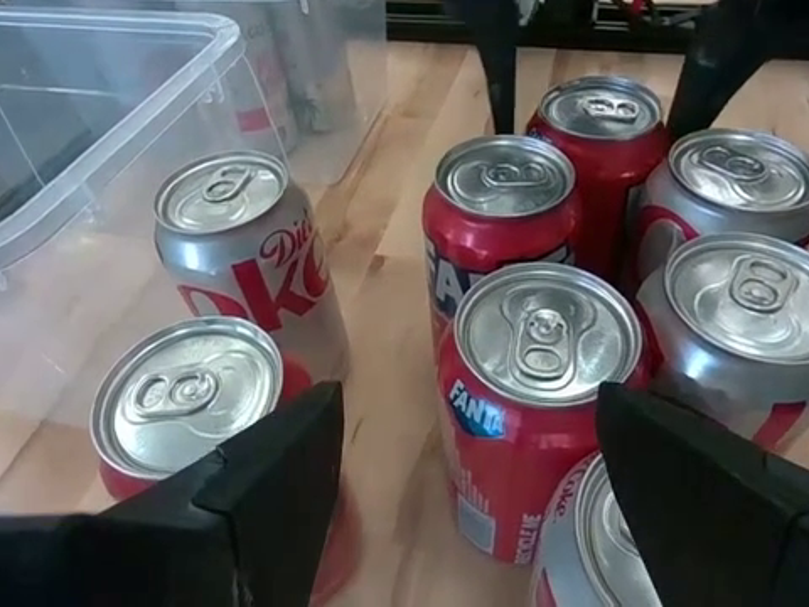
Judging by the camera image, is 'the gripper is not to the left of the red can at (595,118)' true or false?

False.

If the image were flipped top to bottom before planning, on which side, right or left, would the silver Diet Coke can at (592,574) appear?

Right.

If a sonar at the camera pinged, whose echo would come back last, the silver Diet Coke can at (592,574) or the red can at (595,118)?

The red can.

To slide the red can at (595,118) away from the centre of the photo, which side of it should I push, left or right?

Left.

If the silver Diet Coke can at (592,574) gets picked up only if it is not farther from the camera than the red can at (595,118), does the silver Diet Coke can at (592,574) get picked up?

Yes.

